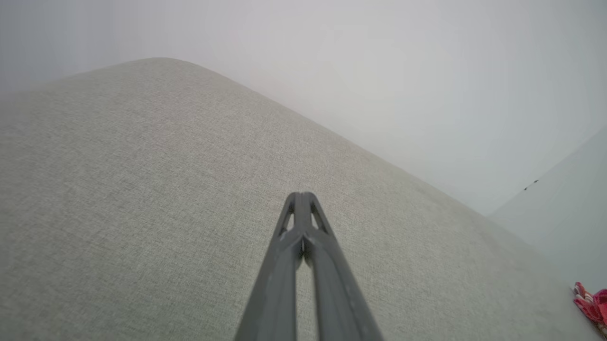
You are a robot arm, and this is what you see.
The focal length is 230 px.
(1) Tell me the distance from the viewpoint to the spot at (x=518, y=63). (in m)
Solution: The depth is 0.542 meters.
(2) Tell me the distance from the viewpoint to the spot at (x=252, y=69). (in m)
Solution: The depth is 0.599 meters.
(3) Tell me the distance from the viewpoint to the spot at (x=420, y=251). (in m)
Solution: The depth is 0.298 meters.
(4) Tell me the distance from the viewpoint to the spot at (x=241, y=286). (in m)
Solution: The depth is 0.179 meters.
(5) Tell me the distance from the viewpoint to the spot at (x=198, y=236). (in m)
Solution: The depth is 0.189 meters.
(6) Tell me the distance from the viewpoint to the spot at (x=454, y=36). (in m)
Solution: The depth is 0.527 meters.
